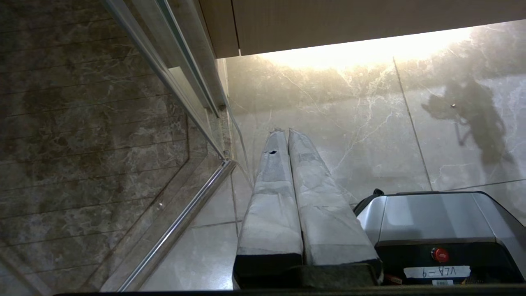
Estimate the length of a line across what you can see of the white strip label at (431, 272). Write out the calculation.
Real span ≈ 12.8 cm
Opposite edges: (405, 273), (470, 271)
Span in pixels = √((470 - 405)² + (273 - 271)²) = 65 px
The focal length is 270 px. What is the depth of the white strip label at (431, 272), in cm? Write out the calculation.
Depth = focal length · real span / span in pixels = 270 · 12.8 / 65 = 53.2 cm
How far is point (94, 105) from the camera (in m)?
0.850
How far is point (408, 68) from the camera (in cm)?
88.8
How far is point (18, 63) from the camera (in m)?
0.898
